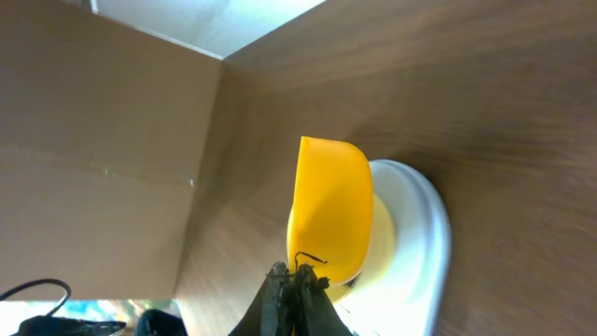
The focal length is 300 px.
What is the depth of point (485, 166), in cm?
24.8
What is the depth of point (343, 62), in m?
0.44
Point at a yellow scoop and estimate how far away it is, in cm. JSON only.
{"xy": [328, 233], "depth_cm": 10.6}
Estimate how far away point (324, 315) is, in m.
0.06
